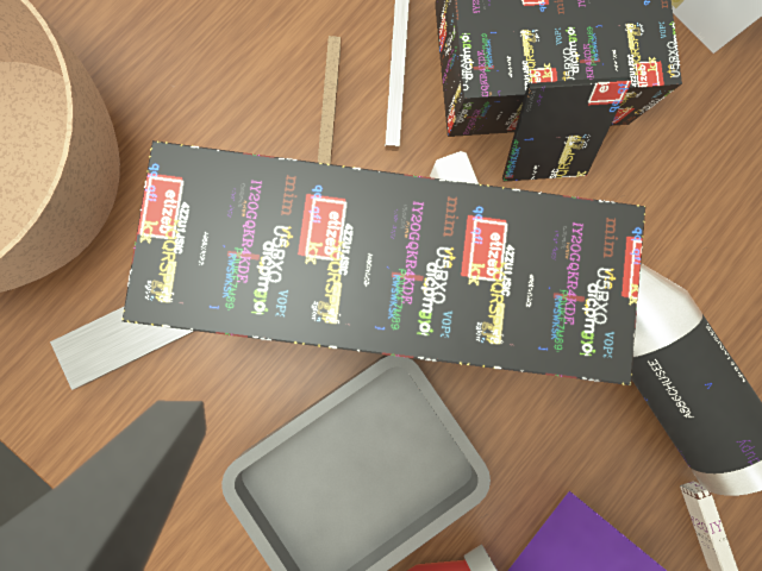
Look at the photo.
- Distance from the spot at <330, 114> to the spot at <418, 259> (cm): 18.1 centimeters
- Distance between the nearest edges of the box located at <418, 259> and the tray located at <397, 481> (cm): 0.5 centimeters
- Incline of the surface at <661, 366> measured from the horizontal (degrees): 43 degrees
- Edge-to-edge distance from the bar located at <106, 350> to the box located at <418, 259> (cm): 1.6 centimeters
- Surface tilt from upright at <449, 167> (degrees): 89 degrees
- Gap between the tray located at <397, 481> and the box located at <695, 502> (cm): 13.3 centimeters
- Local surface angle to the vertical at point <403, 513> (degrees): 90 degrees
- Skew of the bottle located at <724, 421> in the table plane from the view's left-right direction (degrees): 58 degrees
